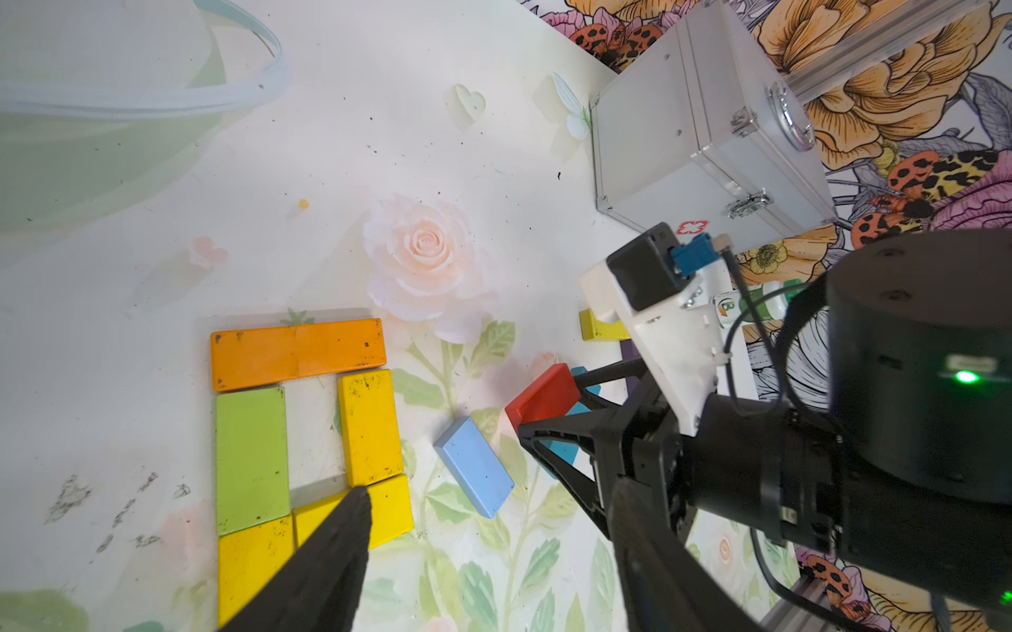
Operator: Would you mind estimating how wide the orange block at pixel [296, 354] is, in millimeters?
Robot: Approximately 28 mm
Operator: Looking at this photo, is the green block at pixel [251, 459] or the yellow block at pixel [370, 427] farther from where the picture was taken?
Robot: The yellow block
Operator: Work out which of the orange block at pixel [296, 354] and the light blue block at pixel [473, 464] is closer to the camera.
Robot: The orange block
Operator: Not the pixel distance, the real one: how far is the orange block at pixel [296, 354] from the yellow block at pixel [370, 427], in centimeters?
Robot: Approximately 5.7 cm
